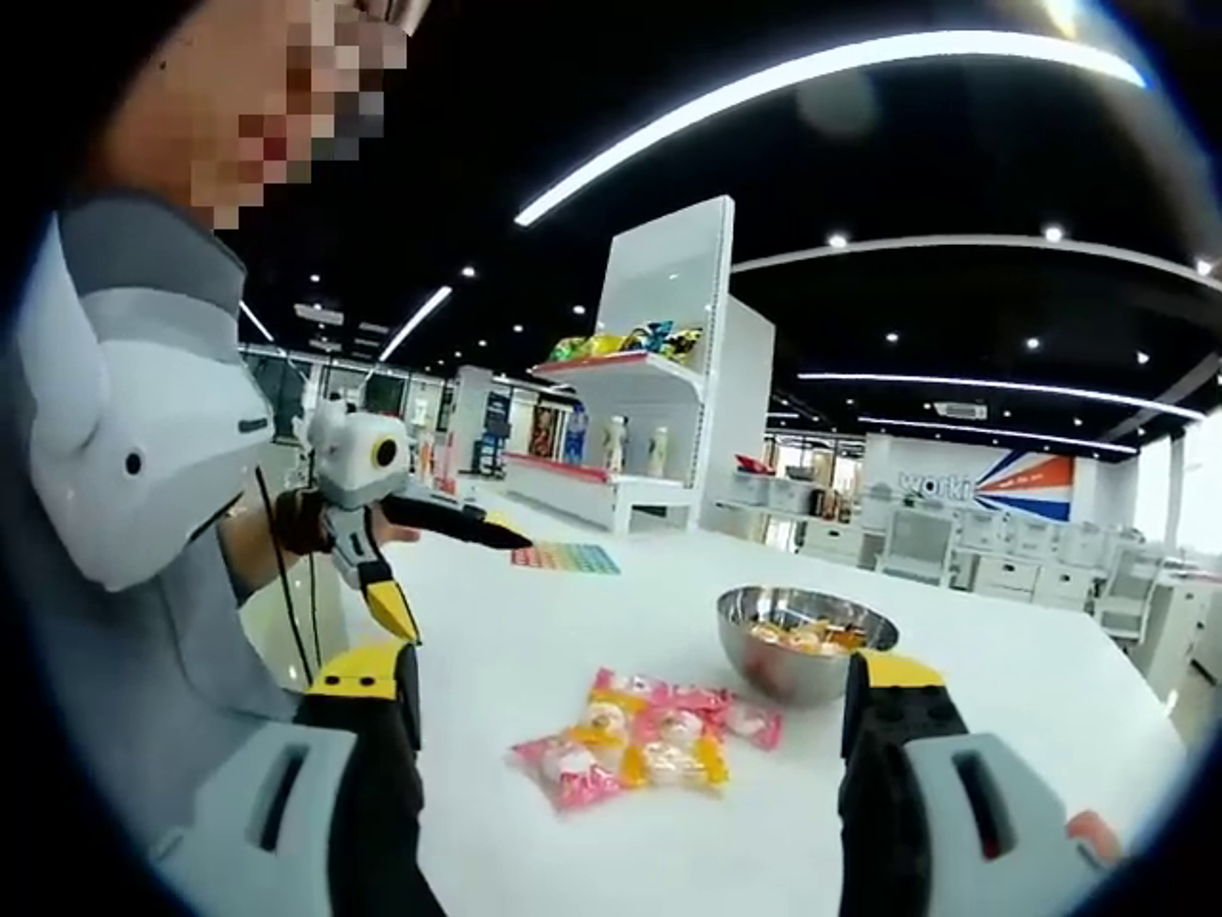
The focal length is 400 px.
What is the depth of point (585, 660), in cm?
40.1
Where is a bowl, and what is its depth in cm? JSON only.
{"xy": [783, 673], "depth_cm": 29.3}
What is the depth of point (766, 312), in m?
4.170
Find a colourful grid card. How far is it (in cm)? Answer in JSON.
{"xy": [568, 558], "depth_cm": 79.7}
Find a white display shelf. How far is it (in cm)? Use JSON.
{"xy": [640, 383], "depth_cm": 139.6}
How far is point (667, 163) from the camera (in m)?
2.199
